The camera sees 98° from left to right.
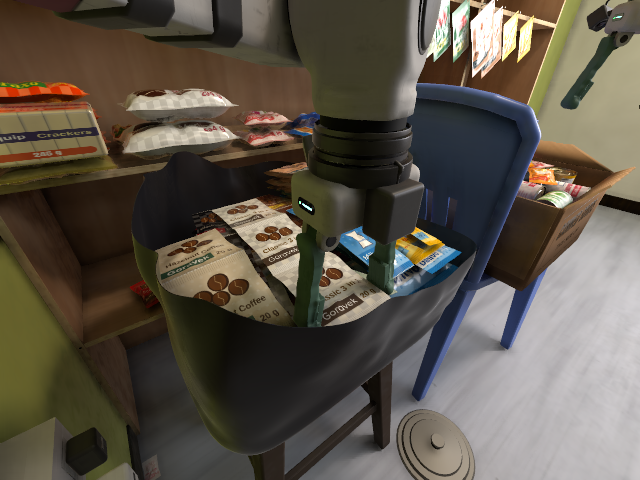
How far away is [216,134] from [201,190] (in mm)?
107

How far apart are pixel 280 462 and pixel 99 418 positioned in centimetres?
35.8

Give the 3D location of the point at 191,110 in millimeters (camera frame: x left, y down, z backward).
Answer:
(224, -226, -486)

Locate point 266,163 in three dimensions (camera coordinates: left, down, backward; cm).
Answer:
(10.6, -15.1, -55.1)

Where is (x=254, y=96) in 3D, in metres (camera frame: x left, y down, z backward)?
(0.189, -0.413, -0.801)

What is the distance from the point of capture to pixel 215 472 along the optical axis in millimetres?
626

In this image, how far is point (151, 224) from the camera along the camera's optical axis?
358 millimetres

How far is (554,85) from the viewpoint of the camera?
1972 mm

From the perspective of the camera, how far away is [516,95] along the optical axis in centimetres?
123.1

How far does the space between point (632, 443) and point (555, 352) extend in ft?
0.855

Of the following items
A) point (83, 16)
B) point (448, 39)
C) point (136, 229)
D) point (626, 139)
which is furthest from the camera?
point (626, 139)

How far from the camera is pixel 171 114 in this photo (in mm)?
472

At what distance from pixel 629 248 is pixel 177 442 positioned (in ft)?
7.154

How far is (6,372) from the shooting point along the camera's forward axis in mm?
298

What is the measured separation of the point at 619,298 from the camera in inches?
44.76

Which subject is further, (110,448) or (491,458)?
(491,458)

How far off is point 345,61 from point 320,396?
0.282 m

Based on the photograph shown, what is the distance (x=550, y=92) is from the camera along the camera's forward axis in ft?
6.561

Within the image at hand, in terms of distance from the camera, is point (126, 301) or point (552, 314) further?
point (552, 314)

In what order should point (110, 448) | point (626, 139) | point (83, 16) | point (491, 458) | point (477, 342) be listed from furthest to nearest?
1. point (626, 139)
2. point (477, 342)
3. point (491, 458)
4. point (110, 448)
5. point (83, 16)

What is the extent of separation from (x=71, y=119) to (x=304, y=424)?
0.456m

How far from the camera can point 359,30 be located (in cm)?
12.8

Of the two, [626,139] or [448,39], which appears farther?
[626,139]
